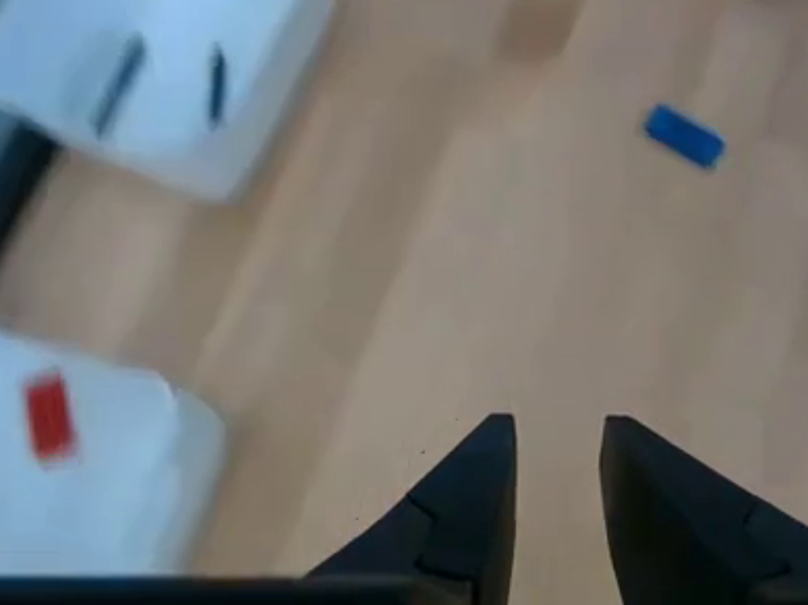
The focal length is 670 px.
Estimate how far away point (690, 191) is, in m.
0.423
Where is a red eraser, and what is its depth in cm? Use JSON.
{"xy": [48, 417], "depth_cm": 38.6}
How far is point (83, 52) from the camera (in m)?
0.427
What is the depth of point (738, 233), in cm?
41.7
